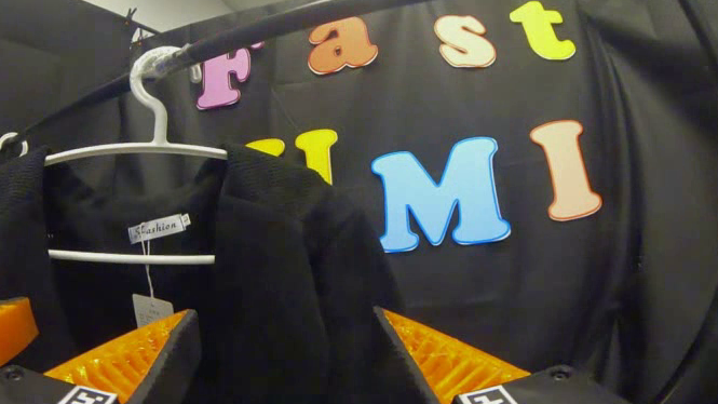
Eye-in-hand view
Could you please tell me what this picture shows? It shows a black garment on a white hanger in front of a dark cloth backdrop decorated with colourful letters, with gripper fingers at the bottom edge.
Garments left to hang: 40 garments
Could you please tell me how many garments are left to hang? There are 40 garments left to hang.
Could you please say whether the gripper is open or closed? The gripper is open.
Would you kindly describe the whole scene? A black garment with a tag hangs on a white hanger from a dark rail. Behind it, large letters in several colours are fixed to a black cloth backdrop. Orange and black gripper fingers reach in from the bottom of the view.
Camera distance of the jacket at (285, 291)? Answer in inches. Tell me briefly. About 9.9 in from the camera.
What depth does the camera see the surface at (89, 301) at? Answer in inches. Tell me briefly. 8.5 in from the camera.
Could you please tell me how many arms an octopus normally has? An octopus normally has eight arms.
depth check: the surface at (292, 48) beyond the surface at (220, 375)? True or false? True.
